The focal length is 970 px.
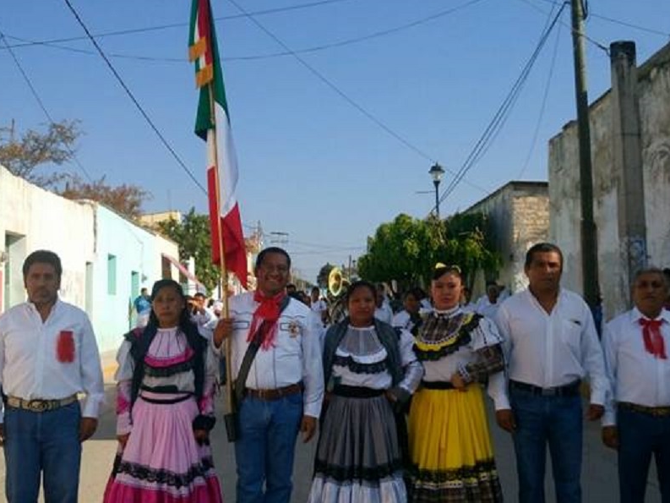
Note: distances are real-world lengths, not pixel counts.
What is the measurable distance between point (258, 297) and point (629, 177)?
10.1 metres

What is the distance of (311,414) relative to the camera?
538 centimetres

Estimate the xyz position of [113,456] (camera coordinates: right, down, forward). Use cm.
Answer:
(-232, 215, 1013)

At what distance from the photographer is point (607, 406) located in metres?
5.53

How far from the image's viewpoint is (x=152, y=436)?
206 inches

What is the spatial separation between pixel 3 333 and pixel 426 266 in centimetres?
2889

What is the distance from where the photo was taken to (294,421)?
213 inches

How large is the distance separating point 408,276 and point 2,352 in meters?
30.3

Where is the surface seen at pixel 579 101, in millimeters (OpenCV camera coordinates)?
(3954, -2432, 15864)

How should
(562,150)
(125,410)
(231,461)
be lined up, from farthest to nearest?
1. (562,150)
2. (231,461)
3. (125,410)

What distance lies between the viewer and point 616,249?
19540mm

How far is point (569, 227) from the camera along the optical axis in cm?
2299

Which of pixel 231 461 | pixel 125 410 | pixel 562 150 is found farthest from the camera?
pixel 562 150

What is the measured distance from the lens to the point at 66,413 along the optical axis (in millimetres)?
5259

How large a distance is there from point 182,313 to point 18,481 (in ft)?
4.14

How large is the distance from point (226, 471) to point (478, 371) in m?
4.10

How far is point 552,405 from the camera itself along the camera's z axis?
5457mm

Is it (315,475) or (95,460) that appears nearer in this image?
(315,475)

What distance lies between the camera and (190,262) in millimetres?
47165

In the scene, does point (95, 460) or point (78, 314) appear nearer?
point (78, 314)

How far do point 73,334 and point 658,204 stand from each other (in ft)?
45.0

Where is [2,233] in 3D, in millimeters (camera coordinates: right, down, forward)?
(-5959, -316, 17419)
